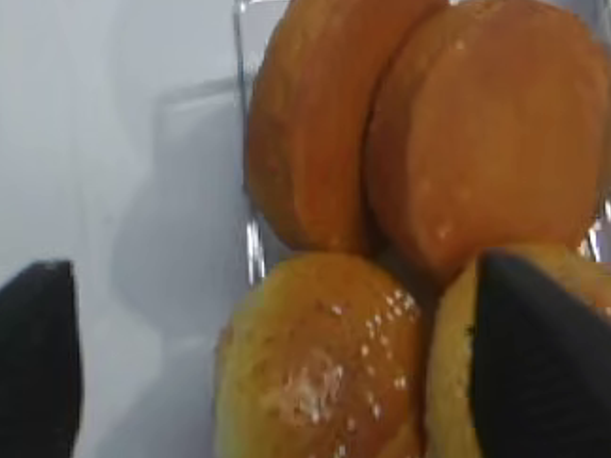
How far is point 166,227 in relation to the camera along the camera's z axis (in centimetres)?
32.5

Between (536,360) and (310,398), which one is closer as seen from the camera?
(536,360)

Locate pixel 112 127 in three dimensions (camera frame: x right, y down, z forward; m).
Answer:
(-0.071, -0.037, 0.335)

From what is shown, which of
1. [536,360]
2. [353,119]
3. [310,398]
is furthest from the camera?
[353,119]

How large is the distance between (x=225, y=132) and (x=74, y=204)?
0.060 metres

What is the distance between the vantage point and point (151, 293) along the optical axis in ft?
1.047

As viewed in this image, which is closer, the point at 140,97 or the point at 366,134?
the point at 366,134

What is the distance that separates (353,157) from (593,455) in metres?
0.190

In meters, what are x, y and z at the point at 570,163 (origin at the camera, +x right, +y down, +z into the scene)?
(0.084, -0.021, 0.298)

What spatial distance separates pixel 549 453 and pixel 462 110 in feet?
0.600

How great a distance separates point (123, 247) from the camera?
0.323 metres

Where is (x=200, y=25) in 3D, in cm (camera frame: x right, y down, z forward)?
(-4.0, -7.8, 34.7)

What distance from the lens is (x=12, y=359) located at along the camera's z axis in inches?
3.72

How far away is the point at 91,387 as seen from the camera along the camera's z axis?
310 mm

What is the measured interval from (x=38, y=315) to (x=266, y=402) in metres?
0.138

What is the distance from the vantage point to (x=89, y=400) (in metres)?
0.309

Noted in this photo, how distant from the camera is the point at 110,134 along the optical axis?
33.5 cm

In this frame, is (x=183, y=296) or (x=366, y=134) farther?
(x=183, y=296)

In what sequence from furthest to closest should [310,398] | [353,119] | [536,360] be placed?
[353,119] → [310,398] → [536,360]

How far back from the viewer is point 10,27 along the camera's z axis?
0.346 meters

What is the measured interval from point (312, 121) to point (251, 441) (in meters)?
0.085

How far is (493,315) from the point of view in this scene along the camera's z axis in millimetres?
113
